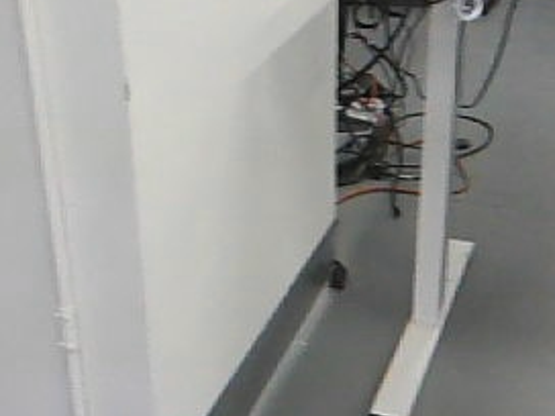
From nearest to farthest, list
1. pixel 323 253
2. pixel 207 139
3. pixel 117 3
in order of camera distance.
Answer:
pixel 117 3
pixel 207 139
pixel 323 253

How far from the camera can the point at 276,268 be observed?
1.743 meters

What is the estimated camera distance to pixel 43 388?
1339 mm

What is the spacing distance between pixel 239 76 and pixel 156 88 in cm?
28.8

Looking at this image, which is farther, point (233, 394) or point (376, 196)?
point (376, 196)

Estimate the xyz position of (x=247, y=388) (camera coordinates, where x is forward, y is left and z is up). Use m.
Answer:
(1.644, 0.048, -0.297)

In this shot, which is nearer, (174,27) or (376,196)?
(174,27)

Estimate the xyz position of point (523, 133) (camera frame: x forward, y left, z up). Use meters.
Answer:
(2.878, -0.672, 0.201)

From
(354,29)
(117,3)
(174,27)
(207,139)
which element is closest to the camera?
(117,3)

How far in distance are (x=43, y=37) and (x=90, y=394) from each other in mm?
477

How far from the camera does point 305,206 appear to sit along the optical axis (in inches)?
73.78

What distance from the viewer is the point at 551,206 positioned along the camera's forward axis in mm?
2430

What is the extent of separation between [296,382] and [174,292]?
0.510 m

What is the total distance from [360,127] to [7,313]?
146.7cm

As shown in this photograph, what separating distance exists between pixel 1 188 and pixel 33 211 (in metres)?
0.050

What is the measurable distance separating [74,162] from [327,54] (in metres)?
0.844

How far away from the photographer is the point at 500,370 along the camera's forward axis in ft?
5.882

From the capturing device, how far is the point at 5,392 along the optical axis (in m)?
1.368

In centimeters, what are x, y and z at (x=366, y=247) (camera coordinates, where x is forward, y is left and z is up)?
(227.1, -19.6, -9.0)

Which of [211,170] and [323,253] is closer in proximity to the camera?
[211,170]

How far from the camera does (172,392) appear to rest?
1.343 meters

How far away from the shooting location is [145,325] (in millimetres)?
1242

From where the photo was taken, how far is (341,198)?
249.8 centimetres
